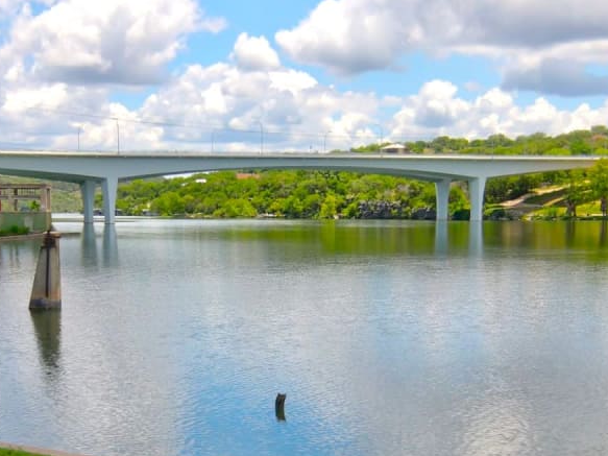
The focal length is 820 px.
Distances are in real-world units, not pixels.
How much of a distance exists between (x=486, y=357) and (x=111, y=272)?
3302 centimetres

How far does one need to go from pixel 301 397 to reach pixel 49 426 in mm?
5694

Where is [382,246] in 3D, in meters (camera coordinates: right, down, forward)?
(7.14, 1.72, 74.19)

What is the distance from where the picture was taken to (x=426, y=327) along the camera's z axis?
28.8 m

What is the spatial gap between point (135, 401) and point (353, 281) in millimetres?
26374

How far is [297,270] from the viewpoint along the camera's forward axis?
5087 cm

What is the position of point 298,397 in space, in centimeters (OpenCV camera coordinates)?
(-12, 398, 1917)

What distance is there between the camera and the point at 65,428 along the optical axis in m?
16.6

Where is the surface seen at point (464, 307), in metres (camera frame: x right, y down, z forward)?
(6.68, 3.29, 33.74)

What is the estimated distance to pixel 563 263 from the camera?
53291 mm

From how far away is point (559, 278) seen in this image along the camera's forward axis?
44.4m

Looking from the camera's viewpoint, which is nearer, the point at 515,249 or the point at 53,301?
the point at 53,301

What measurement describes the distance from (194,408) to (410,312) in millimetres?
15790

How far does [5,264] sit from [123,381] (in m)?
38.5

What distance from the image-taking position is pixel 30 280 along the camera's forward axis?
45851 millimetres

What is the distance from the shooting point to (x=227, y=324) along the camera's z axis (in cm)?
3013

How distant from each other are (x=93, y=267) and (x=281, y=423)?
40.6 meters

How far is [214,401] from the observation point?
18922mm

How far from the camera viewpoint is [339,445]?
15420mm
